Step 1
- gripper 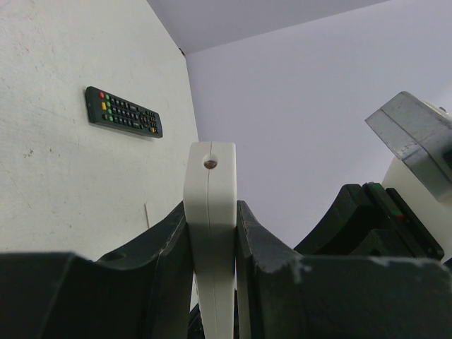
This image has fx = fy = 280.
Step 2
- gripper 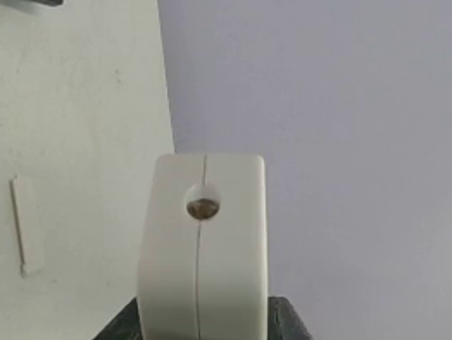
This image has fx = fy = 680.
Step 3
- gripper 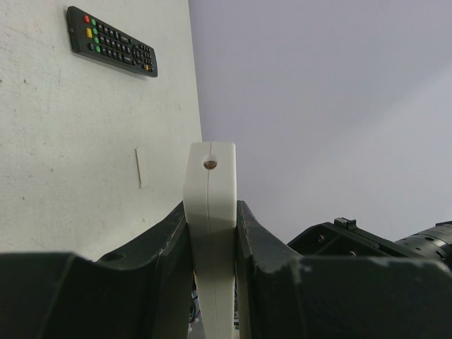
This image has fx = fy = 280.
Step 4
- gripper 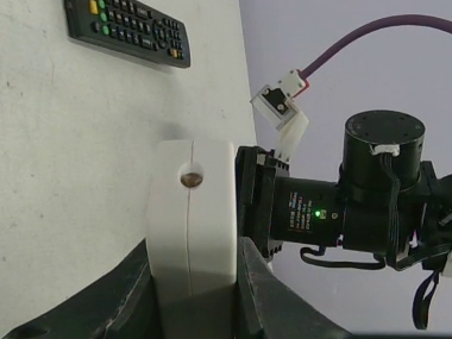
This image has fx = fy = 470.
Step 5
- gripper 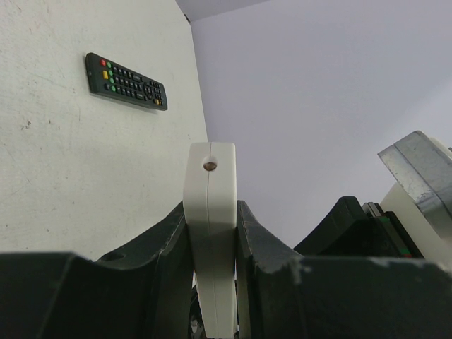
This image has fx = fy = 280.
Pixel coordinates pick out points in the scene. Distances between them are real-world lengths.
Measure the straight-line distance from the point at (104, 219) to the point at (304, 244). about 224 mm
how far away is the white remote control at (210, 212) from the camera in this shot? about 104 mm
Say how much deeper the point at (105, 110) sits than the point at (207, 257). about 228 mm
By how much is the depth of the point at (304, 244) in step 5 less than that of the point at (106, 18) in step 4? 152 mm
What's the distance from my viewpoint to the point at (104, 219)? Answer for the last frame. about 314 mm
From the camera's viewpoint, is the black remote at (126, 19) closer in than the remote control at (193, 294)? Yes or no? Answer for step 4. no
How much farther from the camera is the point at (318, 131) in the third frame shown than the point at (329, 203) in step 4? 406 mm
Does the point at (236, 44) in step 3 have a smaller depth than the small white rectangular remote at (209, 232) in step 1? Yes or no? no
